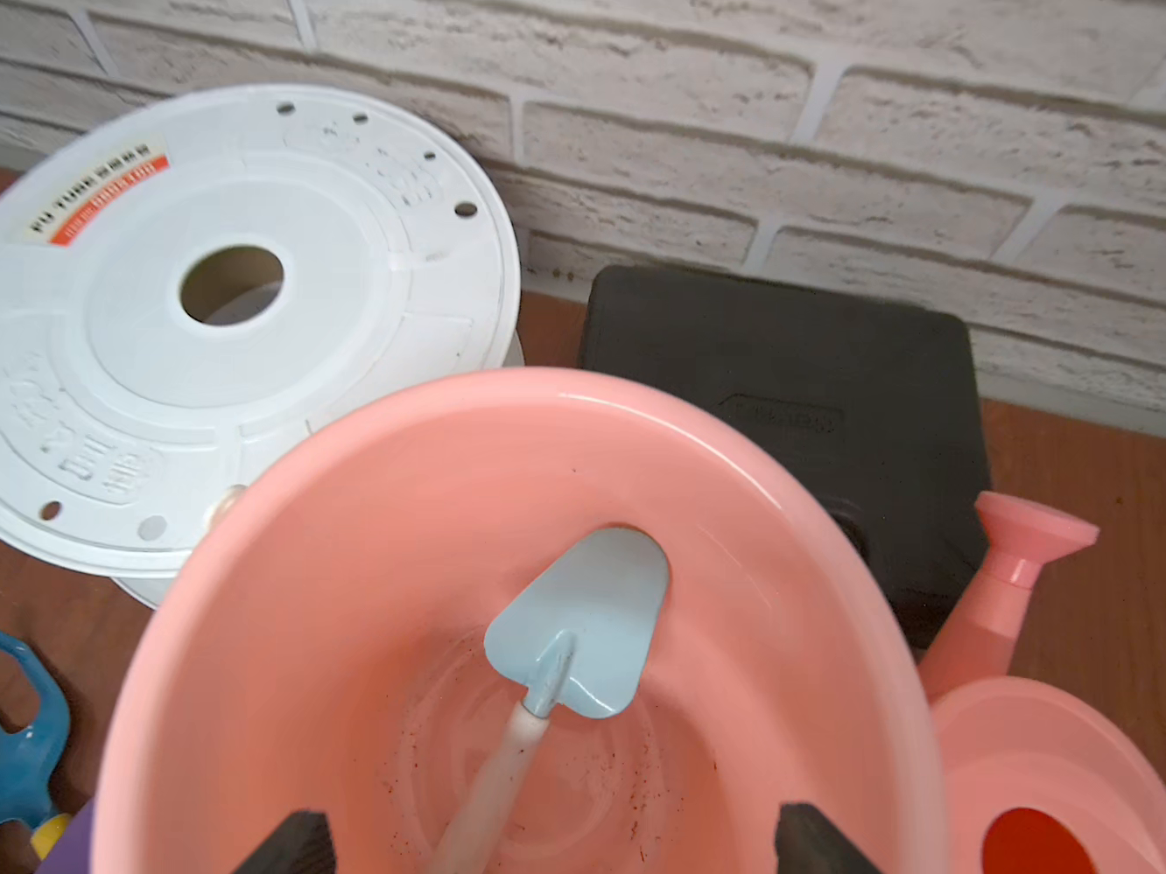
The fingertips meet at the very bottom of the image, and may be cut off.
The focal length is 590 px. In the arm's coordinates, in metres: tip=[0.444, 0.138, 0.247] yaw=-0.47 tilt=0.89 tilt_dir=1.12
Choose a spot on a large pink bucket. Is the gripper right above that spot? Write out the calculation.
Large pink bucket: pixel (785, 657)
Spot straight below the gripper: (562, 818)
Offset right in the image ≈ 0.078 m
Offset up in the image ≈ 0.048 m
Image right, in the arm's axes = (cos(yaw), sin(yaw)) = (cos(-0.47), sin(-0.47)) = (0.892, -0.453)
Image up, in the arm's axes = (-sin(yaw), cos(yaw)) = (0.453, 0.892)
Move = offset right * image right + offset up * image up = 0.078 * (0.892, -0.453) + 0.048 * (0.453, 0.892) = (0.091, 0.007) m
New position = tip + move = (0.444, 0.138) + (0.091, 0.007) = (0.535, 0.145) m
Distance to move = sqrt(0.091^2 + 0.007^2) = 0.091 m
Lined up (within 0.02 m)? 0.091 >= 0.02, so no
